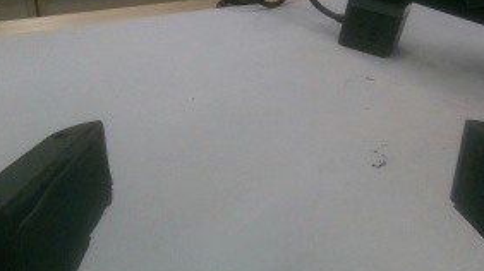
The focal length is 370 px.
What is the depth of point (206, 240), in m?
0.18
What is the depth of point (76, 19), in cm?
43.9
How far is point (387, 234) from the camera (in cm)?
19.4
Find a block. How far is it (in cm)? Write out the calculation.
Position in the image: (373, 26)
Endpoints: (343, 17), (401, 33)
Size in pixels = √((401 − 343)² + (33 − 17)²) = 60 px
Physical size ≈ 6.2 cm
Distance from the camera = focal length × physical size ÷ size in pixels = 370 × 6.2 ÷ 60 = 38.2 cm
